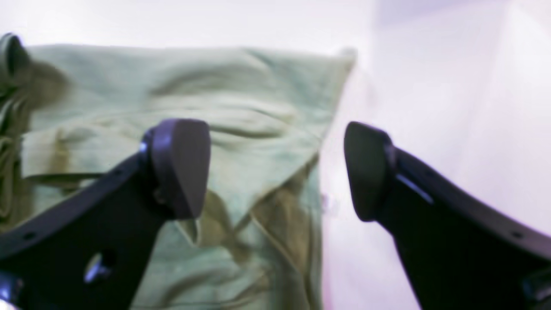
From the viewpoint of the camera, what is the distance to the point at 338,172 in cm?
18.0

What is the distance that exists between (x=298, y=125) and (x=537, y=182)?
0.707 feet

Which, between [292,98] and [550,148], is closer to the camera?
[292,98]

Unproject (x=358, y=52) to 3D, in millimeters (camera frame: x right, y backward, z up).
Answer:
(69, -197, 86)

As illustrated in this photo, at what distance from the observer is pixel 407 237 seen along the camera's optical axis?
6.8 cm

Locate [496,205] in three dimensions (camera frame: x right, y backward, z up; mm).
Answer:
(181, -191, -41)

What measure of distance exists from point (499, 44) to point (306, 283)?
27.5cm

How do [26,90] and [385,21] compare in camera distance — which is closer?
[26,90]

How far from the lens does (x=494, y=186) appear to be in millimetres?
194

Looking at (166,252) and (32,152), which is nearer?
(32,152)

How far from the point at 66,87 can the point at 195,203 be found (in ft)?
0.52

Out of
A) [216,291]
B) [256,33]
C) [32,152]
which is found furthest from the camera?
[256,33]

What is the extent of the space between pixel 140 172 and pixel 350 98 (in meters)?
0.16

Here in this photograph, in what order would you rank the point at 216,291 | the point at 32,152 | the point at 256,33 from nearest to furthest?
the point at 32,152
the point at 216,291
the point at 256,33

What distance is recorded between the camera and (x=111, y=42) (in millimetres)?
173

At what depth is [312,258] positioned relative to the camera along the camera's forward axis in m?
0.17

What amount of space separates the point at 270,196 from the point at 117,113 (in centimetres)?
12.1

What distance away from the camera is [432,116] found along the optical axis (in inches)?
7.75

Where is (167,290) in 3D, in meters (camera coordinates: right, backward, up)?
(-0.070, -0.151, -0.087)

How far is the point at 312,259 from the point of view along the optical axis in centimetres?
16.6

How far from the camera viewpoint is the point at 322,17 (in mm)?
199

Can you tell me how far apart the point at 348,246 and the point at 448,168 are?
0.345 ft

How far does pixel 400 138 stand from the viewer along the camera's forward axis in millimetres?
190
